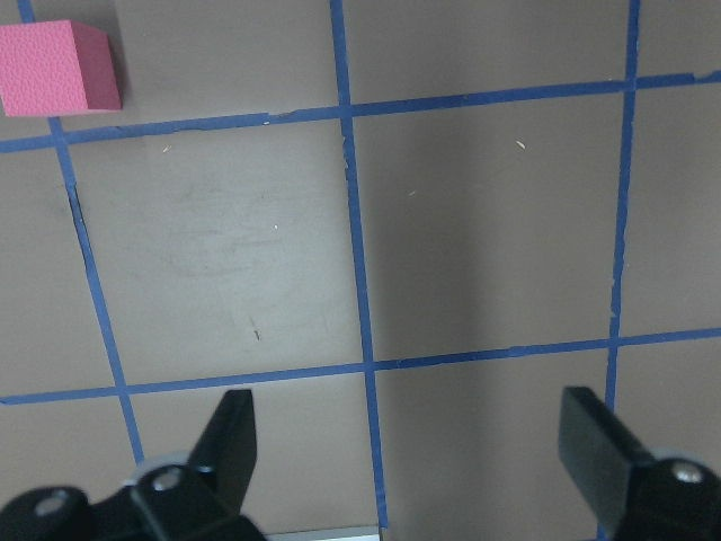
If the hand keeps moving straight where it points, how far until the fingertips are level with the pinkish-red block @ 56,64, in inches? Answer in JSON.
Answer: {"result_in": 9.2}
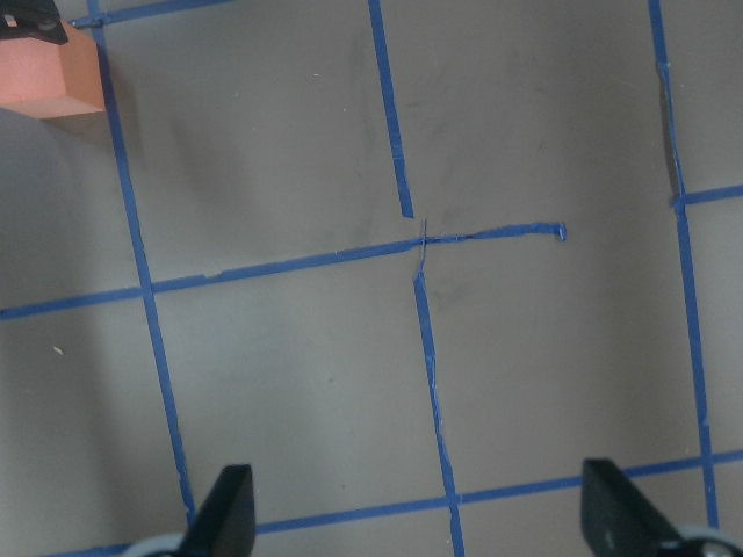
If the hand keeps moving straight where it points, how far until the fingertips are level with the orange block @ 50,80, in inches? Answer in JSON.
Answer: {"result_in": 10.7}
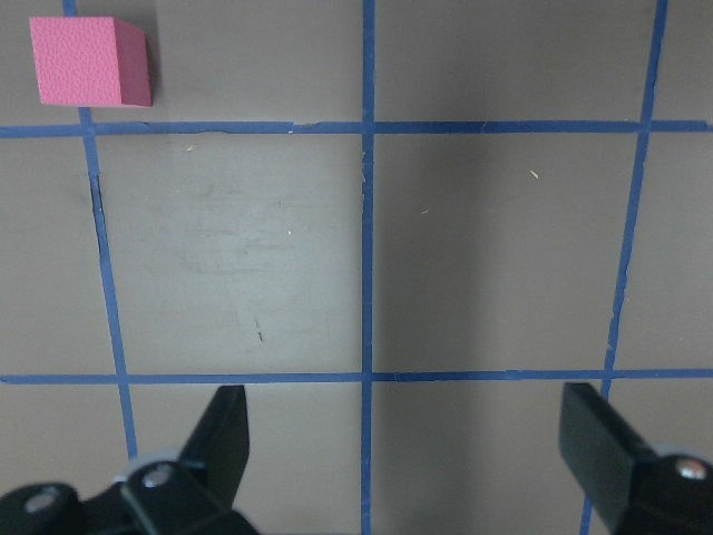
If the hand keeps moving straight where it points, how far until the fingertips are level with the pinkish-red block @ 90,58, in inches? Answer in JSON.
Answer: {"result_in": 9.6}
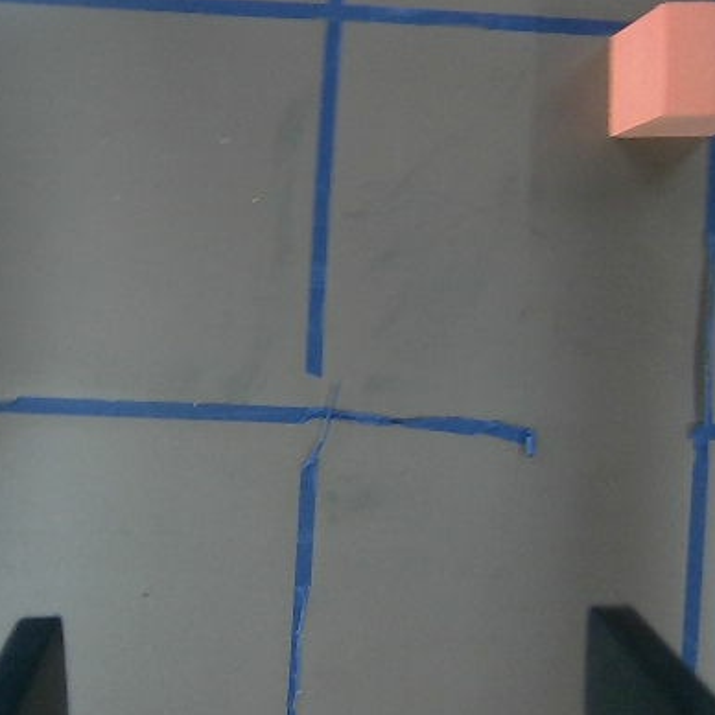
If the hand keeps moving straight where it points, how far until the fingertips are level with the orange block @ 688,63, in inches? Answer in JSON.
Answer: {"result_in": 12.4}
